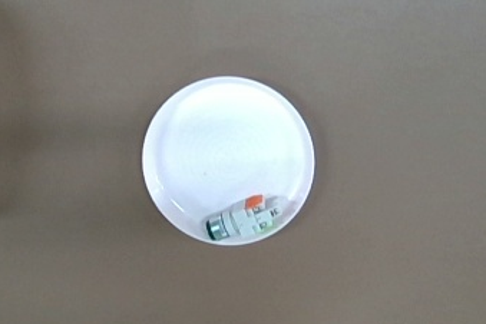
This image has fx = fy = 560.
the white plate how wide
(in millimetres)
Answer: 183mm.
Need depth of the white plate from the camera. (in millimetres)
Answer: 601mm.
